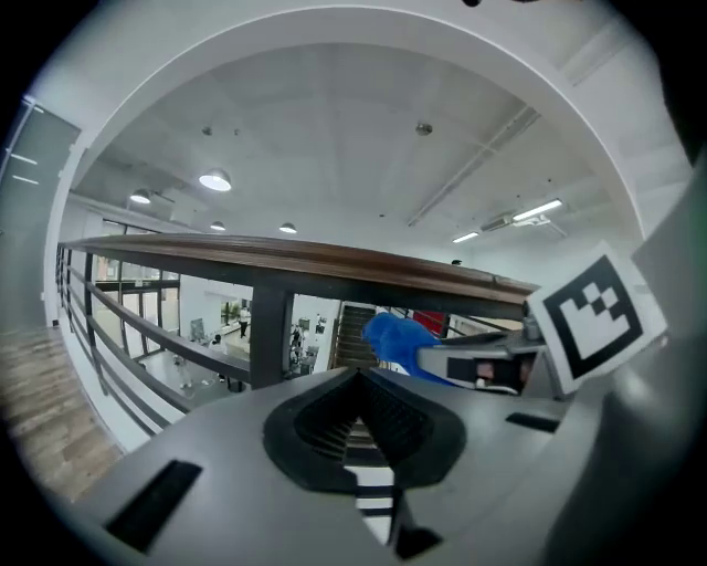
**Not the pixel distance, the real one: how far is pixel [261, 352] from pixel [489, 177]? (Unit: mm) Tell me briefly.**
The segment joining pixel [261, 352] and pixel [489, 177] has a length of 4364 mm.

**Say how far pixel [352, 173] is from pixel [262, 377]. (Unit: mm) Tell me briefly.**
Pixel [352, 173] and pixel [262, 377] sit about 4604 mm from each other.

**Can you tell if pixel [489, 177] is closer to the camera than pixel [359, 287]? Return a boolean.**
false

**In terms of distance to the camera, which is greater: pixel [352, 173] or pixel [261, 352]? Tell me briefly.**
Looking at pixel [352, 173] and pixel [261, 352], the one further back is pixel [352, 173].

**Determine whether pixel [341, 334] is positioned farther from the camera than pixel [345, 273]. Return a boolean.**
true

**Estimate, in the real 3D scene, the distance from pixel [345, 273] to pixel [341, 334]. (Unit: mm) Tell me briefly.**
The segment joining pixel [345, 273] and pixel [341, 334] has a length of 5298 mm.

